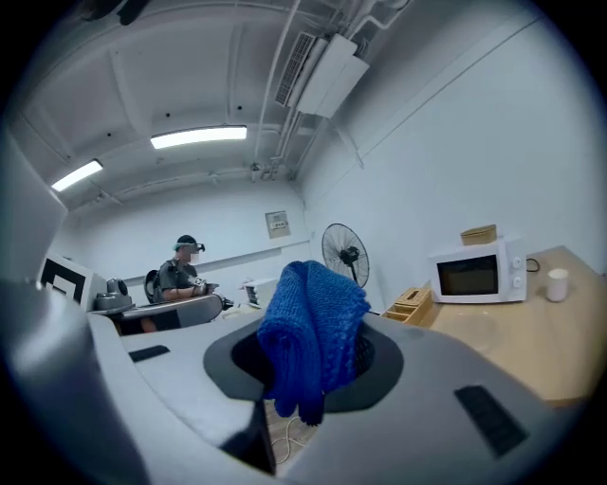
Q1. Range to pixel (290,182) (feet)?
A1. Around 11.5 feet.

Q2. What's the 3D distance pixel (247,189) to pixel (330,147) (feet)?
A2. Around 6.5 feet.

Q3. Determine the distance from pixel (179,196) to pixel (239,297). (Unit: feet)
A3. Around 8.1 feet.

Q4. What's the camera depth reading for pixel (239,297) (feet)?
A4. Around 8.5 feet.

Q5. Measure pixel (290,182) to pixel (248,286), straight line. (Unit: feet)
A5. Around 9.3 feet.

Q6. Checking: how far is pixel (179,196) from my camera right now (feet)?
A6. Around 7.9 feet.

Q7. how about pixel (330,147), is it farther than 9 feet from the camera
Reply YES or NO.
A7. NO.

